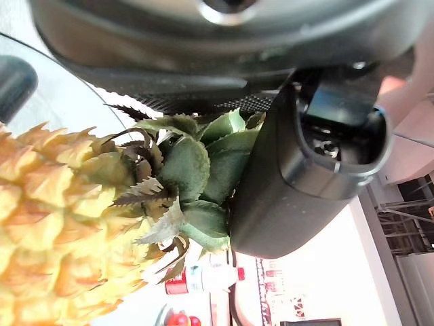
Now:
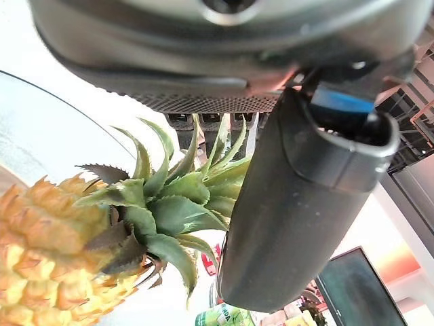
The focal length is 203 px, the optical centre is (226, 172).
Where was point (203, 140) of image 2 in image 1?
hidden
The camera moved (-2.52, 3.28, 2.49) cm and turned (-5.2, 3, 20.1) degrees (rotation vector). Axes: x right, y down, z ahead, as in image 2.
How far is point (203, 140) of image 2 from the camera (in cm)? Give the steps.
Same point in image 1: hidden, so can't triangulate
Depth ≈ 14.9 cm
